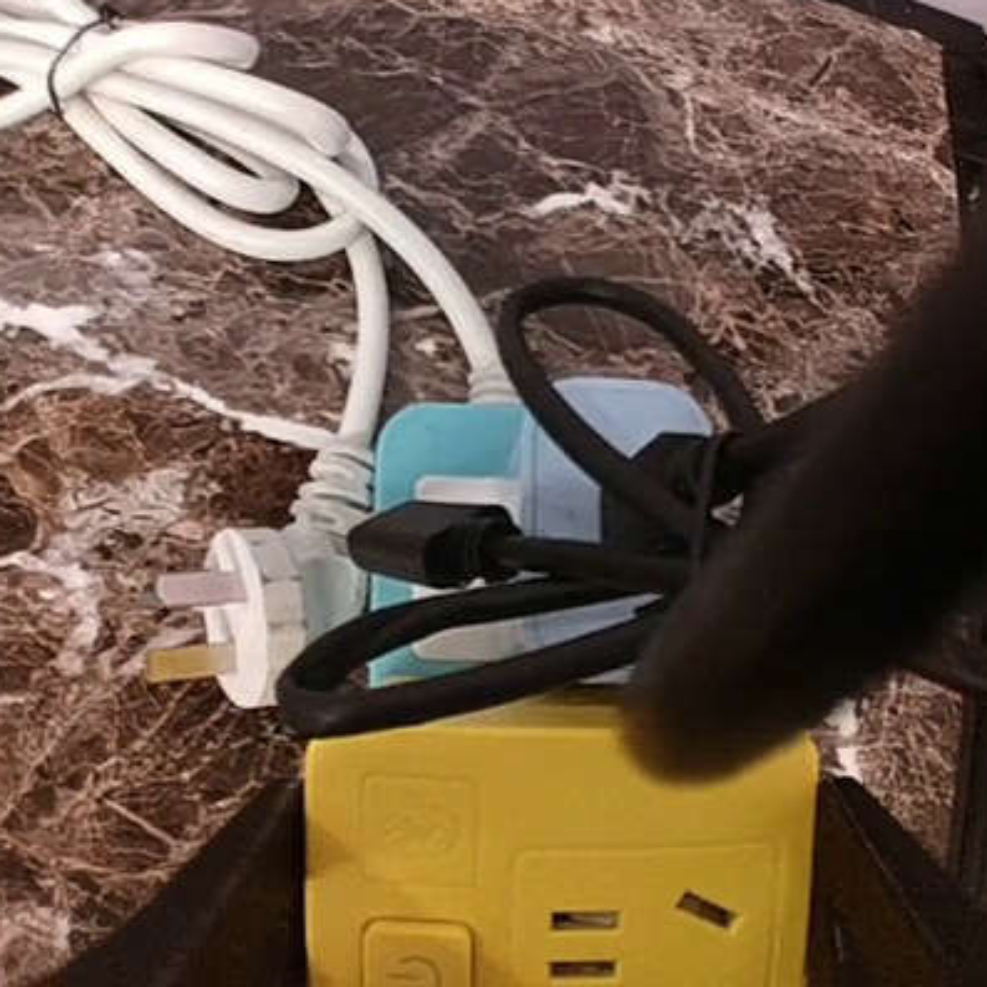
Tell me: which way should the gripper move sideways to line up with the blue power strip, left or right?
left

quick one: in the image, would the yellow plug adapter go down or up to get to the blue power strip?
up

To get the yellow plug adapter over to the blue power strip, would it have to move closer to the camera or farther from the camera?
farther

